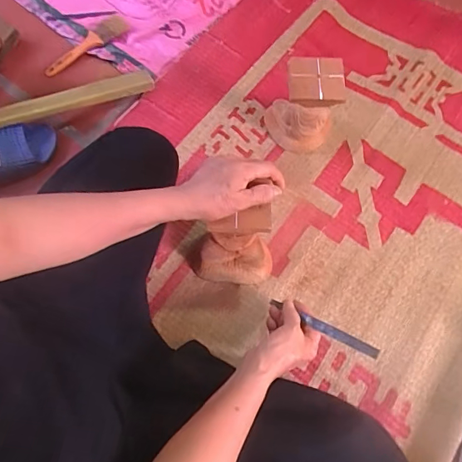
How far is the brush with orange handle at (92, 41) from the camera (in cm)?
78.2
